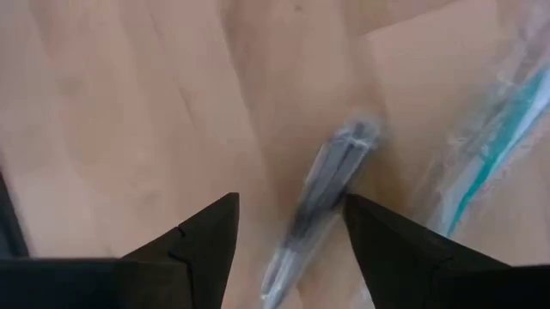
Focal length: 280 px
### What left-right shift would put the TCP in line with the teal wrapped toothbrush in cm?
6.3 to the right

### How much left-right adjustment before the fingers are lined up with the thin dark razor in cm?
0.9 to the right

